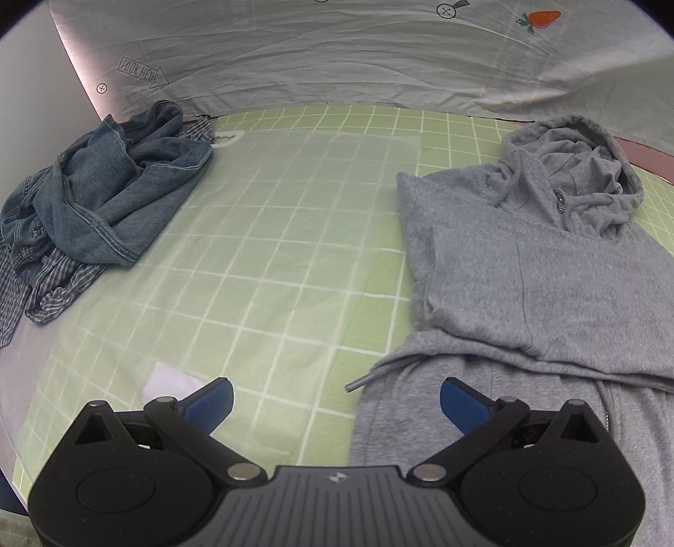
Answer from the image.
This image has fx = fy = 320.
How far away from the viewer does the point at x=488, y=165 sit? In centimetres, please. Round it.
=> 28 centimetres.
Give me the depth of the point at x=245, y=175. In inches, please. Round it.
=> I'd say 14 inches.
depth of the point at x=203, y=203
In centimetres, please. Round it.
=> Roughly 34 centimetres.
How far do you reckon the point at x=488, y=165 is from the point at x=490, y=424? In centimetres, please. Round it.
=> Best guess: 30 centimetres.
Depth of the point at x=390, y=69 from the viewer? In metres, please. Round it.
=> I'd say 0.39 metres.
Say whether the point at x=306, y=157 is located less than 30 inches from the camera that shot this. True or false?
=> true
